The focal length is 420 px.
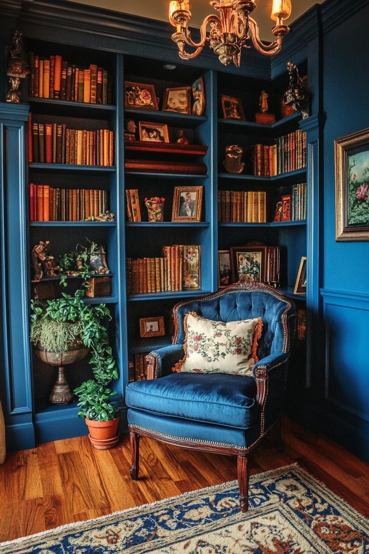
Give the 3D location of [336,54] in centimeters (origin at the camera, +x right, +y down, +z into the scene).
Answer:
(95, -138, 262)

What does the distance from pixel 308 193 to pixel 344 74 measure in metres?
0.74

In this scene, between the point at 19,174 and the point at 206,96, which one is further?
the point at 206,96

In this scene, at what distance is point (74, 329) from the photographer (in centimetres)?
263

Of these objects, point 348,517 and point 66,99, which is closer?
point 348,517

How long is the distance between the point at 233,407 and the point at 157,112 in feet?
6.62

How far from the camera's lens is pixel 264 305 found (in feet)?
8.71

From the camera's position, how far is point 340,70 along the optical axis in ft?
8.52

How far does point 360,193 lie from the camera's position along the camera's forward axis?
8.04ft

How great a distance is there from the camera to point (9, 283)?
2582mm

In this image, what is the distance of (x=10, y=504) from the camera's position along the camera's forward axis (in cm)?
210

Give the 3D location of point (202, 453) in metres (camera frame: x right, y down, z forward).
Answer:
(0.11, 1.09, 2.60)

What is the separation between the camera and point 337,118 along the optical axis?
2627 mm

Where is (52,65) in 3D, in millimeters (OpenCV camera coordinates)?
(-838, -1339, 2672)

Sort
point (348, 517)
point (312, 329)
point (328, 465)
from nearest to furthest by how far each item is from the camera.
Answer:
1. point (348, 517)
2. point (328, 465)
3. point (312, 329)

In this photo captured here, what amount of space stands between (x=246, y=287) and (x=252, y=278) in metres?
0.53

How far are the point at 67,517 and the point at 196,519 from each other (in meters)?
0.61

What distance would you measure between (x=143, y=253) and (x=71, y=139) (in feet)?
3.14

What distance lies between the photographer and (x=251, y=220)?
10.8 ft

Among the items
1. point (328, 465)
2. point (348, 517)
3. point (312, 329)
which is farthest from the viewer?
point (312, 329)

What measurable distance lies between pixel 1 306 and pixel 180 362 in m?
1.15

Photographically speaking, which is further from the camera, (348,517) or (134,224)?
(134,224)

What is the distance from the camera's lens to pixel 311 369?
2.87 metres
